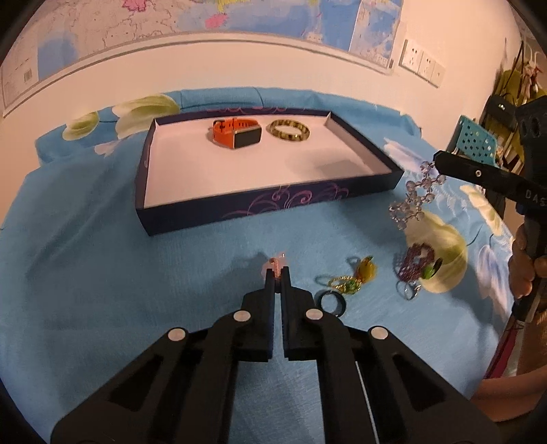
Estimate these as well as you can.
Of pixel (x=239, y=123) and pixel (x=263, y=192), the one nearer the lens is pixel (x=263, y=192).
distance from pixel (x=453, y=201) to pixel (x=408, y=158) is roughly 125 millimetres
Along the camera's viewing axis, pixel (x=360, y=195) is 230 millimetres out.
From where the picture was taken, pixel (x=292, y=80) is about 353 millimetres away.
From the viewpoint of this photo, pixel (x=408, y=158) is 343 millimetres away.
From where the picture was taken, pixel (x=453, y=201) is about 273 millimetres away.
In this image, the depth of pixel (x=187, y=280) is roughly 135 millimetres.
In the real scene, pixel (x=239, y=123) and pixel (x=292, y=80) are separated by 179 millimetres, point to point.
